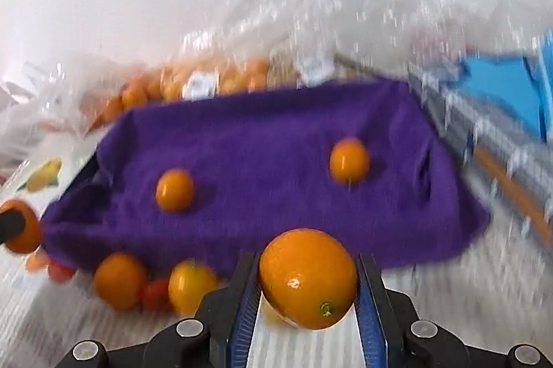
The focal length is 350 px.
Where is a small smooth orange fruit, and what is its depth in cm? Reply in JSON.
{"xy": [175, 185], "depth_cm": 27.0}
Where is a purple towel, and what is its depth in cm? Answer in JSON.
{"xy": [254, 153], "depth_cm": 33.5}
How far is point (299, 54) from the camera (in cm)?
42.8
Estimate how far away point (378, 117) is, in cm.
32.5
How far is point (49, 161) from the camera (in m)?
0.401
